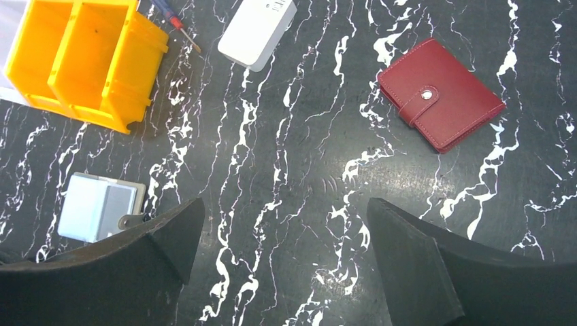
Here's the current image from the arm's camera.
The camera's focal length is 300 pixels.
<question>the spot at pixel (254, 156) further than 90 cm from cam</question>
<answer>Nope</answer>
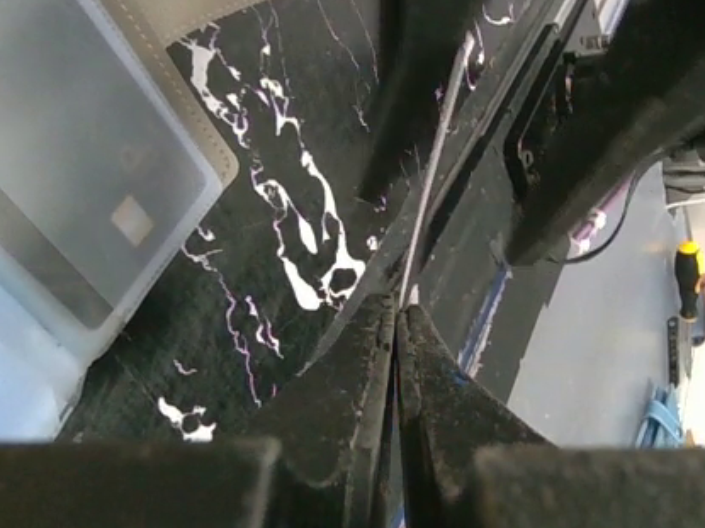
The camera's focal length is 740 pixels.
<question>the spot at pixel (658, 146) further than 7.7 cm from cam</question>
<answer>Yep</answer>
